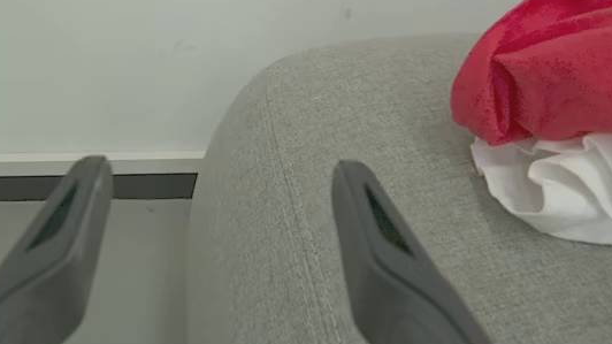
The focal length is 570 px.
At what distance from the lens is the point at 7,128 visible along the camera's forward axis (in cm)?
59.9

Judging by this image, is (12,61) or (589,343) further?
(12,61)

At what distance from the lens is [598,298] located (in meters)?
0.196

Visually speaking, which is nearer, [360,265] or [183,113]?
[360,265]

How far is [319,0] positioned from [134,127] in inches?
10.03

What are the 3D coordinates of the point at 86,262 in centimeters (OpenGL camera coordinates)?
(-3.5, -1.4, -8.6)

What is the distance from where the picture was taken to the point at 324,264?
22.3 centimetres

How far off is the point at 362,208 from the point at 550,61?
14.0cm

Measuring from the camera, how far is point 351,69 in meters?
0.323

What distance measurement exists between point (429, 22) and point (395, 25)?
38 mm

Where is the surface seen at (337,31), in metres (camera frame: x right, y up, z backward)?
(0.032, 0.152, -0.609)

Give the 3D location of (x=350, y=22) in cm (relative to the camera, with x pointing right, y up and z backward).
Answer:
(4.6, 16.2, -60.8)

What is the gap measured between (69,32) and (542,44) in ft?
1.569

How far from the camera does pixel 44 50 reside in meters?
0.550

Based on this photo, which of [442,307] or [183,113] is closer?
[442,307]

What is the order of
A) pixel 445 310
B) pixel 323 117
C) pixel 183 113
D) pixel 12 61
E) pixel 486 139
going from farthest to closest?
pixel 183 113 → pixel 12 61 → pixel 323 117 → pixel 486 139 → pixel 445 310

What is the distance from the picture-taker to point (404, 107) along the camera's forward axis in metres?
0.286

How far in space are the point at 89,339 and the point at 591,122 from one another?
495mm

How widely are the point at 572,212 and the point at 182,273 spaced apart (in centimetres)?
48.9

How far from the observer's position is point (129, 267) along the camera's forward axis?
2.028 ft

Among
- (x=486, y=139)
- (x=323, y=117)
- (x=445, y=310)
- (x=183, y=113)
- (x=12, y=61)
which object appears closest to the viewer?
(x=445, y=310)

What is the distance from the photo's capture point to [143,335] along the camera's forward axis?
0.556 meters

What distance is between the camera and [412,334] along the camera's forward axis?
0.077 metres
